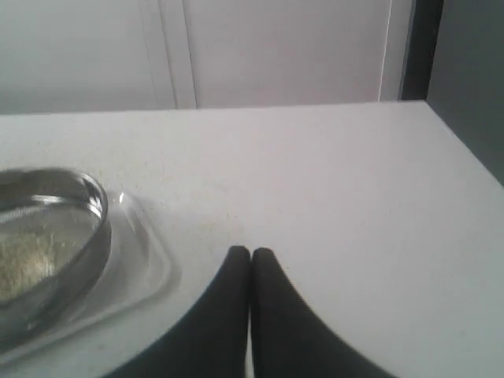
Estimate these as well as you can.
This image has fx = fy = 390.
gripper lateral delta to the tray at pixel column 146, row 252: left 10.4 cm
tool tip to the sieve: 37.2 cm
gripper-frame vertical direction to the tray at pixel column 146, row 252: down
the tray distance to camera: 39.9 cm
